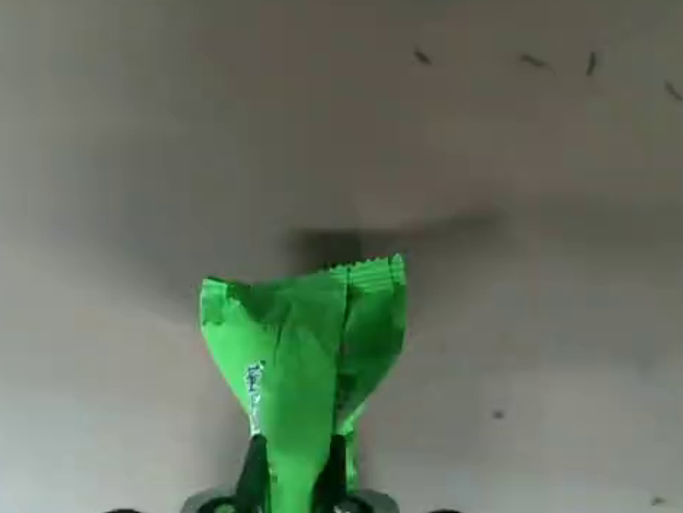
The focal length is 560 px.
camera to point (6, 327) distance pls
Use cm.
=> It's 19.4 cm away.
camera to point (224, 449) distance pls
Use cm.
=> It's 18.8 cm away.
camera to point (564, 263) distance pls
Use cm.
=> It's 18.2 cm away.
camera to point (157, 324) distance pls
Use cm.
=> It's 19.1 cm away.
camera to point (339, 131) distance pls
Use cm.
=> It's 18.9 cm away.
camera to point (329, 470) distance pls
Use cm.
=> It's 12.7 cm away.
